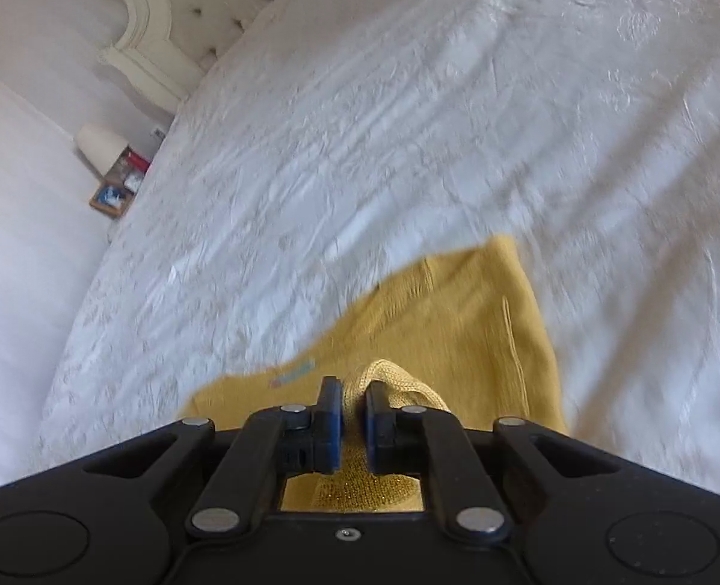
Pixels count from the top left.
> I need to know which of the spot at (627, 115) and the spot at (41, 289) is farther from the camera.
The spot at (41, 289)
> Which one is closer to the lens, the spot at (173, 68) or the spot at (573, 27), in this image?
The spot at (573, 27)
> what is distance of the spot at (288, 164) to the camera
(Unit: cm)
65.4 cm
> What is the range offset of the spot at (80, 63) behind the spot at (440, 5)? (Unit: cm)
92.5 cm
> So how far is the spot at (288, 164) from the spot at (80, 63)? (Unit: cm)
170.8 cm
